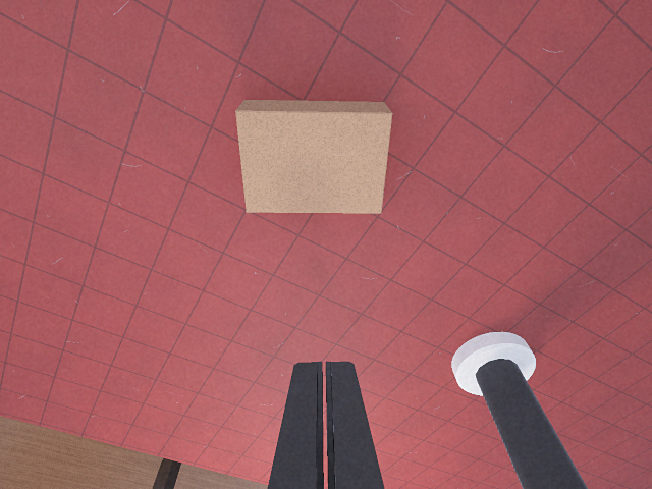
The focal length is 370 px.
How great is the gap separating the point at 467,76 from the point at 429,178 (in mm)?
82

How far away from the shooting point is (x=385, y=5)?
0.248 metres

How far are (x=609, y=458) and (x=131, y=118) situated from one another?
2.546ft

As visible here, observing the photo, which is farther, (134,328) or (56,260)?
(134,328)

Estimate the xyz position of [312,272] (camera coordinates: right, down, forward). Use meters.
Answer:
(-0.014, 0.028, 0.365)

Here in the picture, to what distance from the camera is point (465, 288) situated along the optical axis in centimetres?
38.0

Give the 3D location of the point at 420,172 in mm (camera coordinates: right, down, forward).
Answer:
(80, -61, 312)

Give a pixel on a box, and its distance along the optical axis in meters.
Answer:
(313, 155), 0.262 meters

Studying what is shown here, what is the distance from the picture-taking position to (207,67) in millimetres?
266

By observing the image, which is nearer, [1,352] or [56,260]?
[56,260]

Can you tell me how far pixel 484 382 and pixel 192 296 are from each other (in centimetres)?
32.5

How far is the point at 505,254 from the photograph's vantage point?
0.358m

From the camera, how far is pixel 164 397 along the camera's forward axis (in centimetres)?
46.3

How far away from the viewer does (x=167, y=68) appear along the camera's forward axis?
0.871 feet

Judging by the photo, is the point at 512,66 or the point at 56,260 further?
the point at 56,260

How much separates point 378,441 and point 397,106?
1.502 feet

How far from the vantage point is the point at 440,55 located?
0.265 meters

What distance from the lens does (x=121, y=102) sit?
10.90 inches
